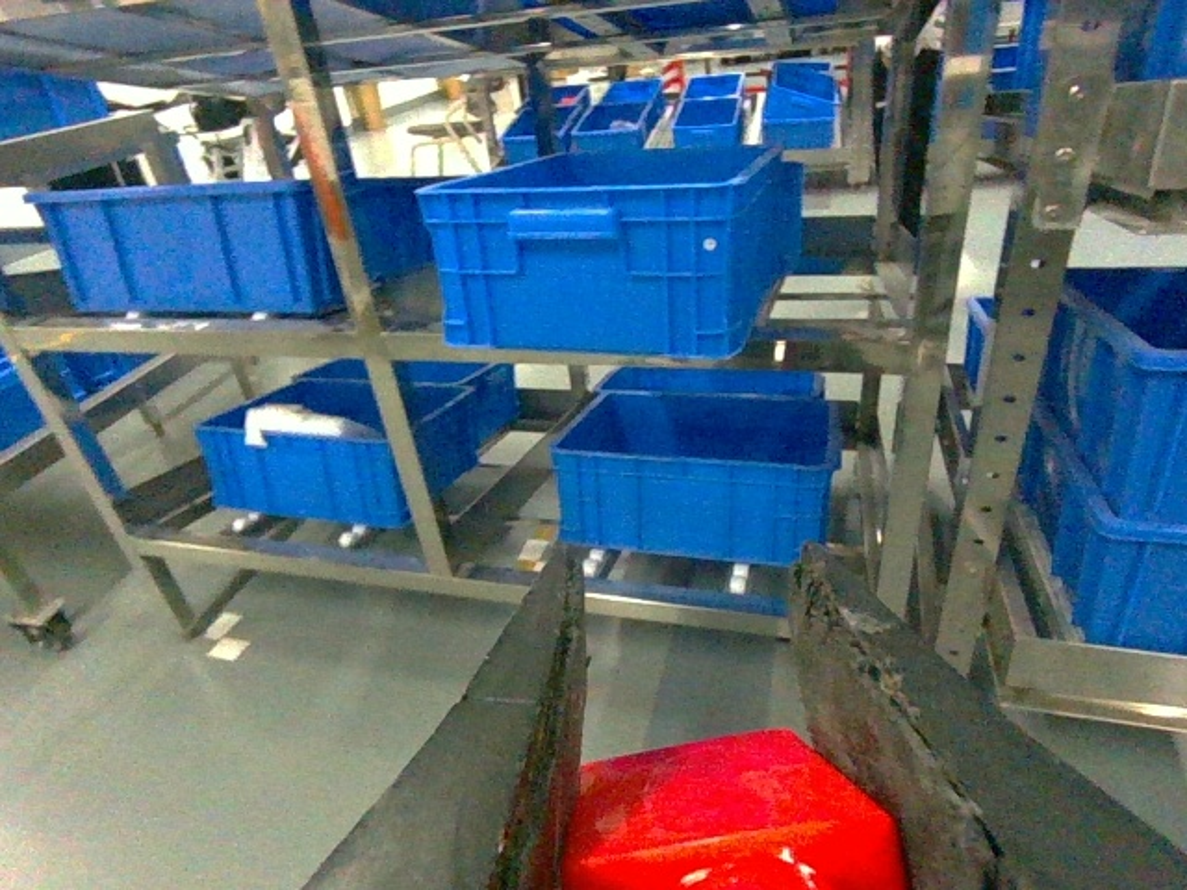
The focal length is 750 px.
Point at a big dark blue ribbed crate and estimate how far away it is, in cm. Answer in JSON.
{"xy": [644, 462], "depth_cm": 111.5}
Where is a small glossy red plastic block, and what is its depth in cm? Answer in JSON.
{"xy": [748, 811], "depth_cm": 7.2}
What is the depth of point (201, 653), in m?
1.470
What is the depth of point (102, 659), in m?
1.481
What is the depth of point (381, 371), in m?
0.986
